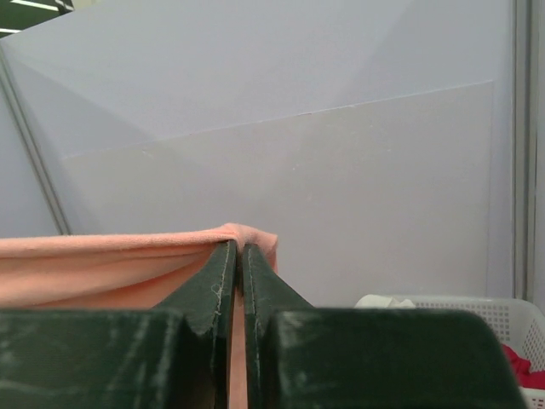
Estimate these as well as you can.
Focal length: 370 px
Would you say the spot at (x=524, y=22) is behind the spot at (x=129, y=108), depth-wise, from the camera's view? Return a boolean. False
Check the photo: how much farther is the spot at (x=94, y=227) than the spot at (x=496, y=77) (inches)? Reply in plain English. 14.4 inches farther.
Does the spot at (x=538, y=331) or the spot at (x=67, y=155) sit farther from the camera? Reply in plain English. The spot at (x=67, y=155) is further away.
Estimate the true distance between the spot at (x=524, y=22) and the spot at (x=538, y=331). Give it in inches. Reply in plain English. Best guess: 23.1 inches.
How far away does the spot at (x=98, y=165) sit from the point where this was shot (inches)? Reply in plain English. It's 40.1 inches away.
